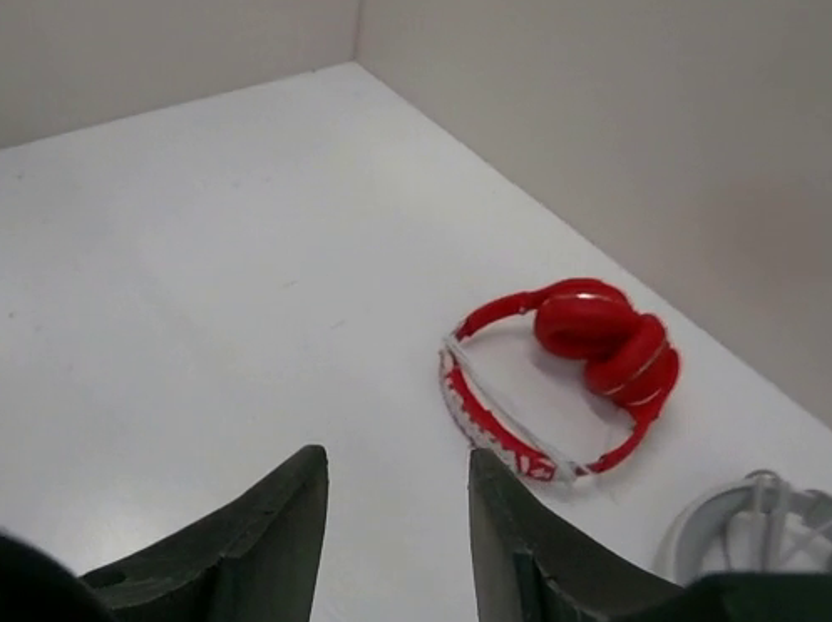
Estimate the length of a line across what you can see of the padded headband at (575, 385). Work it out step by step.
Actual size ≈ 17.9 cm
Edge pixels: (469, 315), (645, 432)
Size in pixels = √((645 − 469)² + (432 − 315)²) = 211 px
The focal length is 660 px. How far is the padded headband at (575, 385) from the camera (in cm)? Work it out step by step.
Depth = focal length × actual size ÷ size in pixels = 660 × 17.9 ÷ 211 = 56.0 cm
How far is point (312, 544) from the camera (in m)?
0.127
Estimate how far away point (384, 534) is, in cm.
47.4
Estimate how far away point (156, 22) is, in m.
0.671
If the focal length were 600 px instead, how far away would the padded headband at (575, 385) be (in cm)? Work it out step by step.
Depth = focal length × actual size ÷ size in pixels = 600 × 17.9 ÷ 211 = 50.9 cm
